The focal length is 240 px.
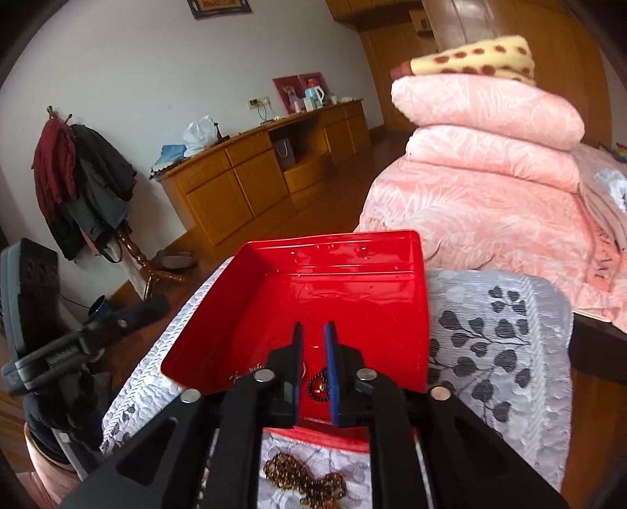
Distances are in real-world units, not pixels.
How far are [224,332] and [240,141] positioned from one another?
1.543 meters

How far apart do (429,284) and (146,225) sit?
1.911m

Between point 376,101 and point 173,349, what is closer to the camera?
point 173,349

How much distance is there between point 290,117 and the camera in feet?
5.420

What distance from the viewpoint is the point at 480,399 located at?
6.07 inches

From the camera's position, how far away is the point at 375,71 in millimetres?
2801

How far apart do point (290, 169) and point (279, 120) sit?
1.392 ft

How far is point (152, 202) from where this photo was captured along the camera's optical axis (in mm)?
1496

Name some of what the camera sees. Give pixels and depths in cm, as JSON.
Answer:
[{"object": "pink quilts", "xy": [486, 105], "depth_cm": 42.0}]

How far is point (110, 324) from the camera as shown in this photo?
0.111 meters

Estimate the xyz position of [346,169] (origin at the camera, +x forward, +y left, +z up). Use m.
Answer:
(2.168, -0.318, 0.939)

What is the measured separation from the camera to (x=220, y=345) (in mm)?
287

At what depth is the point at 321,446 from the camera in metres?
0.169

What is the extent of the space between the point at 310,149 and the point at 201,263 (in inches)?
57.47

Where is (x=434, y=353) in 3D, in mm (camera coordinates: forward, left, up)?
(209, -122, -87)

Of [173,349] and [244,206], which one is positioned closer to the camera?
[173,349]

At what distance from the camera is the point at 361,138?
2392 mm

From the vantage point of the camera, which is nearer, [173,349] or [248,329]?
[173,349]
